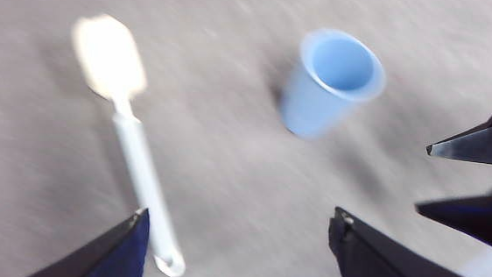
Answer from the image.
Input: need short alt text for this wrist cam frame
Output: Cup and spatula-like utensil between gripper fingers
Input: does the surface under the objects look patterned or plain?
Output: Mostly plain, blurry grey
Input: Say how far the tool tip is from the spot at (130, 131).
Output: 0.294 m, roughly.
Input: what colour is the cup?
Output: The cup is light blue.
